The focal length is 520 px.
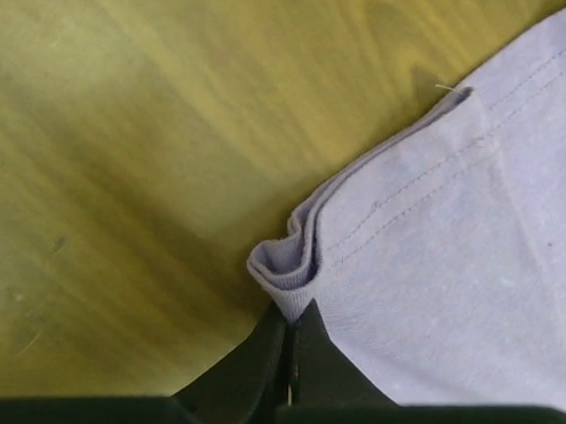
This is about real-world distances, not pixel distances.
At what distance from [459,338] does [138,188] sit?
0.116 metres

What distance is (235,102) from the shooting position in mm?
144

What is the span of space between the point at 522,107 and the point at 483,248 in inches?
1.91

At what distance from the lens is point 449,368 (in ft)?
0.576

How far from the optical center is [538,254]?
7.05 inches

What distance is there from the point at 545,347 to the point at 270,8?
15.2 cm

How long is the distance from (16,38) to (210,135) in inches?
1.94

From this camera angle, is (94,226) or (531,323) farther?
(531,323)

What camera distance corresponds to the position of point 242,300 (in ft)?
0.499

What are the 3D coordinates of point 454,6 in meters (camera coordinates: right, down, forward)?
(0.053, -0.063, 0.161)

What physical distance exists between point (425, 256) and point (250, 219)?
2.30 inches

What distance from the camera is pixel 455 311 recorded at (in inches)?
6.77

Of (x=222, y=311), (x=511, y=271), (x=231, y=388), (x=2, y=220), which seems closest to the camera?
(x=231, y=388)

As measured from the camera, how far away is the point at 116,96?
134mm

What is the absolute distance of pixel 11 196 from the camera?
130mm

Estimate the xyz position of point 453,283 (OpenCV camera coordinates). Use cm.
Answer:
(5.7, 2.4, 17.0)

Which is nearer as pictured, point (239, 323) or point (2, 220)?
point (2, 220)

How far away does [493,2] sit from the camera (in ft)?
0.543

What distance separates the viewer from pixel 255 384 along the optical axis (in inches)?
3.35

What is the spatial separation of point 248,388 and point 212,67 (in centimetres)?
8.9

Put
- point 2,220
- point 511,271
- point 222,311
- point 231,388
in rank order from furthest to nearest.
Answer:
point 511,271 > point 222,311 > point 2,220 > point 231,388

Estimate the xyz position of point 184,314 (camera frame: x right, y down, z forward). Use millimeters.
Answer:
(-27, 29, 147)
